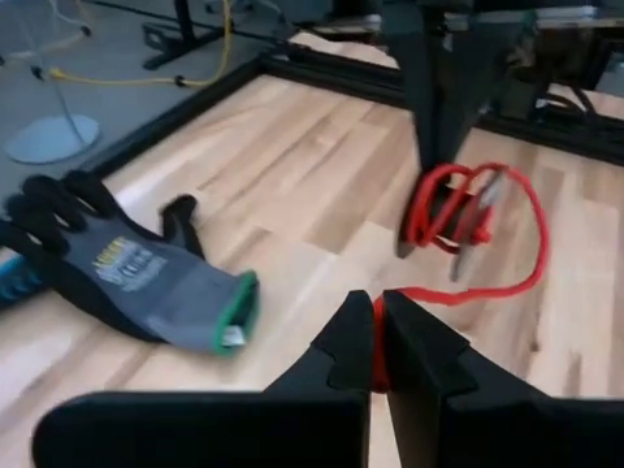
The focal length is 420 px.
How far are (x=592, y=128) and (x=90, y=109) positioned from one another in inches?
94.49

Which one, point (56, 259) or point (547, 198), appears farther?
point (547, 198)

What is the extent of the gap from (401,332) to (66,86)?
2.923 metres

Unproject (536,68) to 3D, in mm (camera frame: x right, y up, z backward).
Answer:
(246, 182, -452)

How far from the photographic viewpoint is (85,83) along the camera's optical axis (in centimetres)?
249.8

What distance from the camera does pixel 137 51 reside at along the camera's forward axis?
2812 mm

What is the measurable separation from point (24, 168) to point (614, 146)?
2.163 meters

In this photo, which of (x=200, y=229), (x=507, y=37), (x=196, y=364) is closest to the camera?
(x=507, y=37)

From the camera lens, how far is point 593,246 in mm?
374

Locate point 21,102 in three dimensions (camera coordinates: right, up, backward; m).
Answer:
(-1.591, 0.722, -2.346)

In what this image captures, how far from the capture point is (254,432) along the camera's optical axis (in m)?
0.035

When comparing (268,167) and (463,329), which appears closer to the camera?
(463,329)

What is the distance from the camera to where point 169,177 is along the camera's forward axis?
18.17 inches

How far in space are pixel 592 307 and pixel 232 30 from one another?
10.562 feet

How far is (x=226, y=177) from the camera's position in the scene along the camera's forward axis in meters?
0.460

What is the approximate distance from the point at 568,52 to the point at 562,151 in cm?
11.5

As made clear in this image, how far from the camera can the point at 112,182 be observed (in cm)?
45.6

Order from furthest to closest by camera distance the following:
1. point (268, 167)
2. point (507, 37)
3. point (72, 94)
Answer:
point (72, 94) > point (268, 167) > point (507, 37)

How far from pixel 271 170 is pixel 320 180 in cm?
5.7

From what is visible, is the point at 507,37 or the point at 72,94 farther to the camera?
the point at 72,94

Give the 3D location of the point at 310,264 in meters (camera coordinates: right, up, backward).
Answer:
(-0.001, -0.027, -0.367)

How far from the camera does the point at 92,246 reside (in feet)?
1.102

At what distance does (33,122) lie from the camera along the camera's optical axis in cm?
218.1
